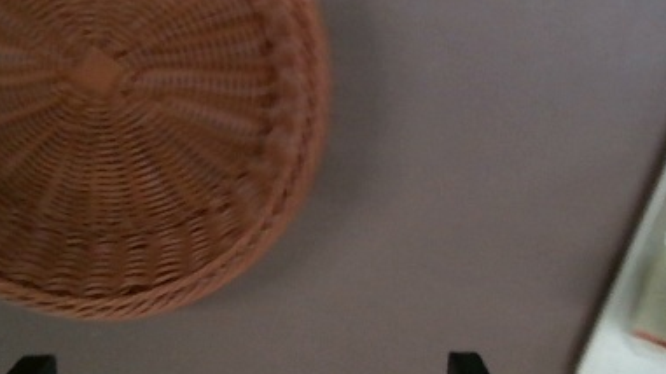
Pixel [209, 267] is 2.1 inches above the table.
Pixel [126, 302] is 2.0 inches above the table.
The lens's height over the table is 17.1 inches.
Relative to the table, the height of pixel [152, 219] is 0.6 inches.
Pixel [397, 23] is 0.0 inches above the table.
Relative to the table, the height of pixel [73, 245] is 0.7 inches.
